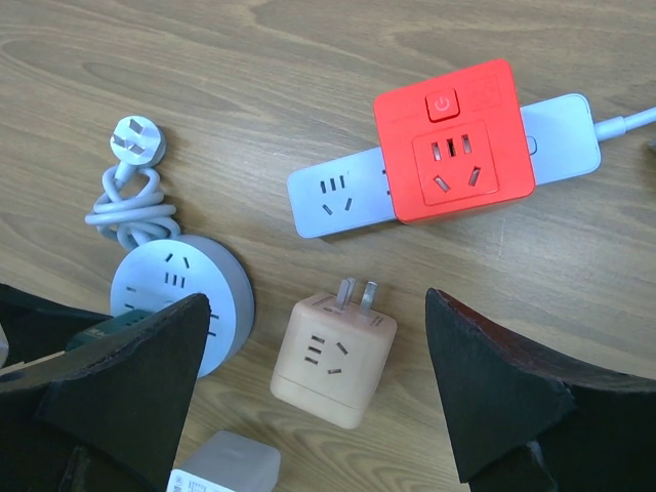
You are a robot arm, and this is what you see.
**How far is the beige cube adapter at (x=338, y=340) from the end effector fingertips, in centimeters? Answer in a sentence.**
The straight-line distance between the gripper tips and the beige cube adapter at (x=338, y=340) is 7.7 centimeters.

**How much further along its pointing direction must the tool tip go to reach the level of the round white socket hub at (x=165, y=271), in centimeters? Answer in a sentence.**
The forward distance from the fingertips along the gripper's axis to the round white socket hub at (x=165, y=271) is 8.6 centimeters.

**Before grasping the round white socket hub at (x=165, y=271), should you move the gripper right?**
Nope.

